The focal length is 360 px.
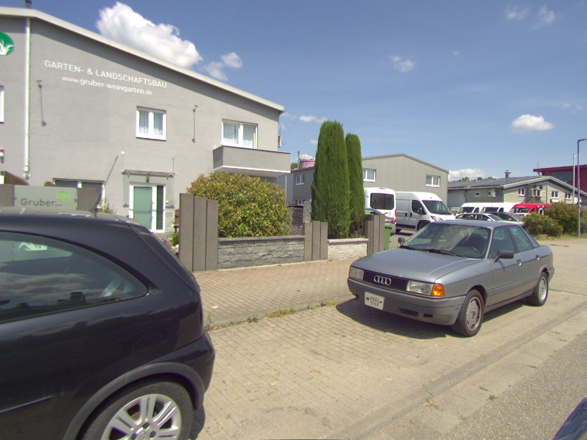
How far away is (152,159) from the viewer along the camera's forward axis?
622 inches

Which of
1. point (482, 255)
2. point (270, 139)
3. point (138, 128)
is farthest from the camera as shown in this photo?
point (270, 139)

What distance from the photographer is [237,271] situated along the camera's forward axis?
24.8 feet

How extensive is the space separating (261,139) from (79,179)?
804 centimetres

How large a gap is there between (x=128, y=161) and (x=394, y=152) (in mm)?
30008

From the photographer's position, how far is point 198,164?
54.9ft

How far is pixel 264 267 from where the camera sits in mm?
8098

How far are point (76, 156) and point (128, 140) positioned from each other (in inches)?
79.3

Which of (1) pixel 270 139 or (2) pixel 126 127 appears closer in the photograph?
(2) pixel 126 127

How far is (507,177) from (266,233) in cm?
5303

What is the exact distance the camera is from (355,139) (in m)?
11.5

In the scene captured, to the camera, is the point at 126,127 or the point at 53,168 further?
the point at 126,127

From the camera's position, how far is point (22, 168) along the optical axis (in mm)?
13779

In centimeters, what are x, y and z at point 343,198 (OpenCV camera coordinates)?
(144, -59, 1048)

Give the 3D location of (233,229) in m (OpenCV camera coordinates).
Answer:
(-1.41, 0.22, 8.61)

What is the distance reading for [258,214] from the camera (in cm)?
885

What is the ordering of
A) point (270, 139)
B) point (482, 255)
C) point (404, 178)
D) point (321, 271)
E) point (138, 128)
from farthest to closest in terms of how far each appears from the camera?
point (404, 178) → point (270, 139) → point (138, 128) → point (321, 271) → point (482, 255)

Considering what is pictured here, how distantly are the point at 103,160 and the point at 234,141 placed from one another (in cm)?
580

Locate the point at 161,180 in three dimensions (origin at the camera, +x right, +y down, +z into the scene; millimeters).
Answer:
(-5712, -1663, 16023)

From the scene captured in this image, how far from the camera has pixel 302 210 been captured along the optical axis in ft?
52.8

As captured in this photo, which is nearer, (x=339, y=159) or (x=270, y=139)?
(x=339, y=159)

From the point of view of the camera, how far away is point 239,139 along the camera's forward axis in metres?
17.7

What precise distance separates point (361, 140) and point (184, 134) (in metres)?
8.57
